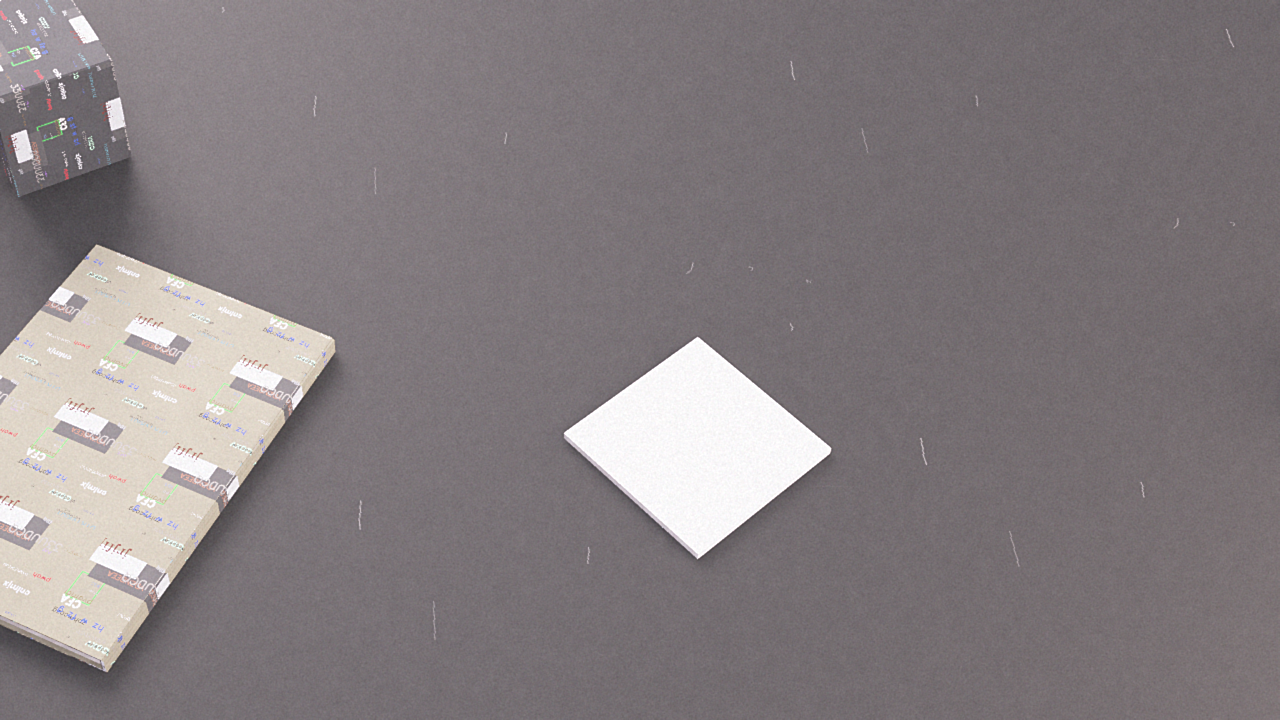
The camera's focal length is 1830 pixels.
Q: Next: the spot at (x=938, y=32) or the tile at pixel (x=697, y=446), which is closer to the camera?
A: The tile at pixel (x=697, y=446) sits closer.
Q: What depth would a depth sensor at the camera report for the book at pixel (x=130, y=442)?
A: Its depth is about 89.2 cm.
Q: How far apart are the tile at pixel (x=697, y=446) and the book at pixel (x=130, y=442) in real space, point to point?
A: Around 27.9 cm, point to point.
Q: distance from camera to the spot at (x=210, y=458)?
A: Close to 89.0 cm.
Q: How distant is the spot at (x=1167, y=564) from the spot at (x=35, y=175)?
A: Looks like 62.9 cm.
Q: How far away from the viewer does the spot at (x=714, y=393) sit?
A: About 94.6 cm from the camera.
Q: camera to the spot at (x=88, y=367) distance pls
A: The spot at (x=88, y=367) sits about 91.9 cm away.
